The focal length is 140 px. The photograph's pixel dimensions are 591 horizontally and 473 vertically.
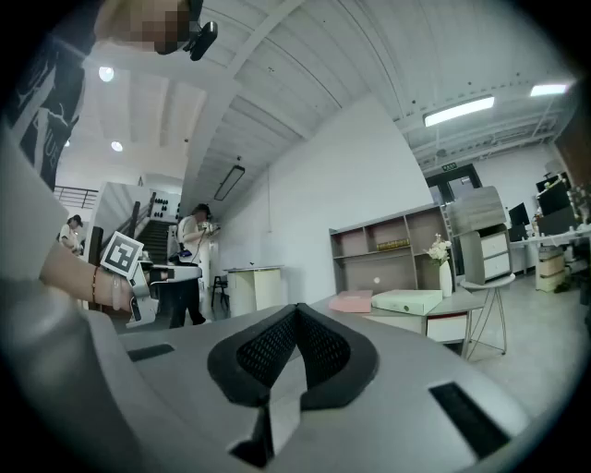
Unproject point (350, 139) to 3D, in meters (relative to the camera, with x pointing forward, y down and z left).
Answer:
(1.290, -1.069, -0.587)

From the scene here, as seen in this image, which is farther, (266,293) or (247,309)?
(247,309)

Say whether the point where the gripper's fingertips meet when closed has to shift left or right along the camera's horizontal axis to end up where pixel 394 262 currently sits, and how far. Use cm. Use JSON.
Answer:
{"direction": "right", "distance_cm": 76.4}

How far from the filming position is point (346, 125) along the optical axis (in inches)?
52.26

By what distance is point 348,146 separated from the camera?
1307 millimetres

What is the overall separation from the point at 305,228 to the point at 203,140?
1744 mm

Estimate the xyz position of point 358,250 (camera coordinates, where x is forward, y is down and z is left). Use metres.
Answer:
(1.162, 0.122, -0.544)

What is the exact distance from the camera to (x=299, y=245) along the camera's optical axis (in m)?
1.667

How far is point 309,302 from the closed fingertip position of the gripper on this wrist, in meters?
1.541

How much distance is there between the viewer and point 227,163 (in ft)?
7.140

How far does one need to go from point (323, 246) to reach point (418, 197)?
0.964 m

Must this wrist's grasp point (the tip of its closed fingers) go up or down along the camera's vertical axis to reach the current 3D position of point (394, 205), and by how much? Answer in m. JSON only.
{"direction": "up", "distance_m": 0.307}

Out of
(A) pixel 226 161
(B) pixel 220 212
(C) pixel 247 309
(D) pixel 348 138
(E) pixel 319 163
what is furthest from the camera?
(B) pixel 220 212

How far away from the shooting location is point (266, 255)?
2133 mm

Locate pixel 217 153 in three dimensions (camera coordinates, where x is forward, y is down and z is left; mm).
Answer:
(1929, -1372, 1305)

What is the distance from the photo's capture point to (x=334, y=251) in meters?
1.222

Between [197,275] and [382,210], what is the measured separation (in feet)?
4.142

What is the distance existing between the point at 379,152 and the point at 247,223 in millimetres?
2465

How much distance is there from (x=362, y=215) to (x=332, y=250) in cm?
41.3

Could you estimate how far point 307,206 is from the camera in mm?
1647

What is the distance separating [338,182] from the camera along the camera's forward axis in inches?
54.02

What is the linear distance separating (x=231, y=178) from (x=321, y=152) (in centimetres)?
150.3

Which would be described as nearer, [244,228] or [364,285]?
[364,285]

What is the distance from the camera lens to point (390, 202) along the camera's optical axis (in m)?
1.010

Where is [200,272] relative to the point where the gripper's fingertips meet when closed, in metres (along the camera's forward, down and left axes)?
(0.134, 0.017, 0.182)

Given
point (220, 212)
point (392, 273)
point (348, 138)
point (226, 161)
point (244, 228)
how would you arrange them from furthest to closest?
1. point (220, 212)
2. point (244, 228)
3. point (226, 161)
4. point (348, 138)
5. point (392, 273)

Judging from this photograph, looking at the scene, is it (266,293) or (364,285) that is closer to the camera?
(364,285)
